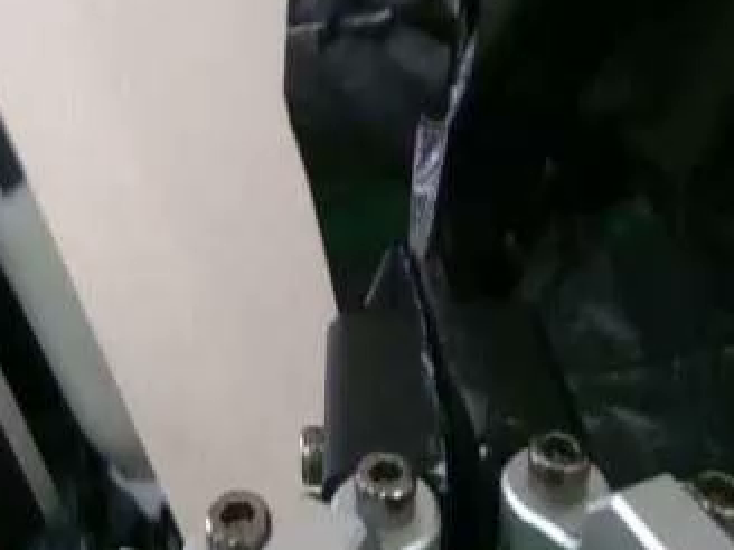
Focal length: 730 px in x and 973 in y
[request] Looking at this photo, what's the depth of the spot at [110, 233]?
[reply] Approximately 63.9 cm
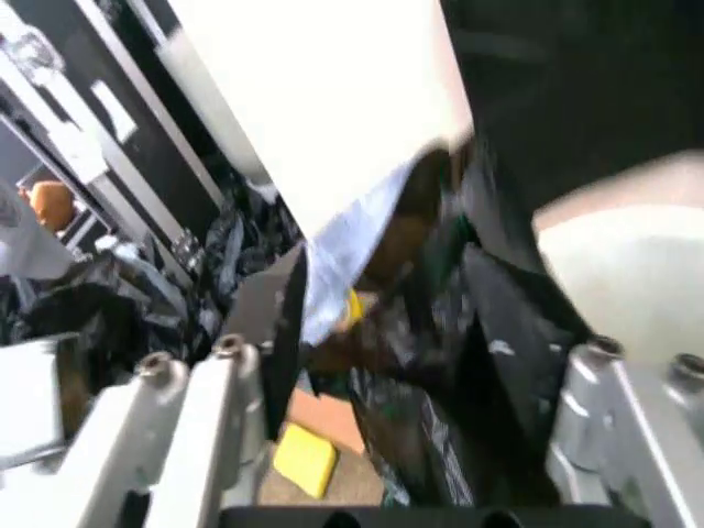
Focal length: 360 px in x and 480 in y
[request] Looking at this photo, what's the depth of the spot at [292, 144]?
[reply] Approximately 63.2 cm
